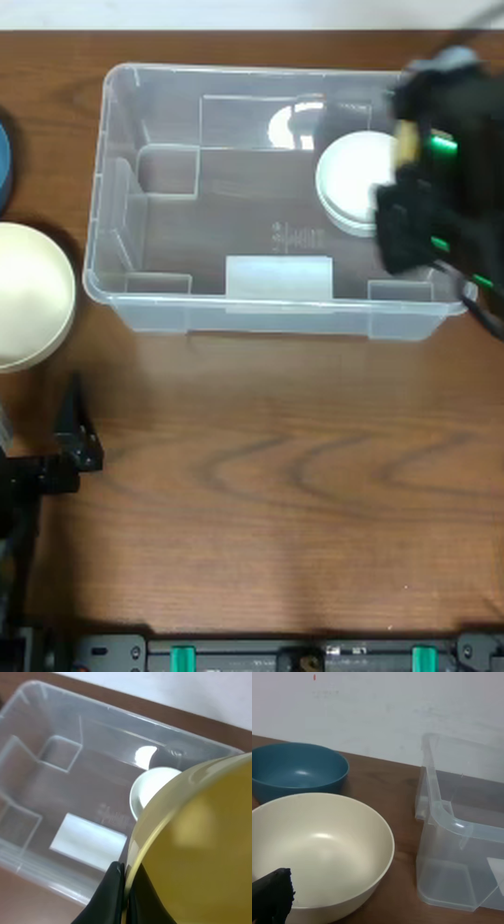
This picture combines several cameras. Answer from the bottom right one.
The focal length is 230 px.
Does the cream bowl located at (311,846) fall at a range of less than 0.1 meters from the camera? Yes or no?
No
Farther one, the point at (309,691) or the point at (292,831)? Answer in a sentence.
It's the point at (309,691).
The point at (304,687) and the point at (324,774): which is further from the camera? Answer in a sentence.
That would be the point at (304,687).
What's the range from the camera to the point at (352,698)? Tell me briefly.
Roughly 0.569 meters from the viewpoint.
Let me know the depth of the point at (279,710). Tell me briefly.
Roughly 0.605 meters.
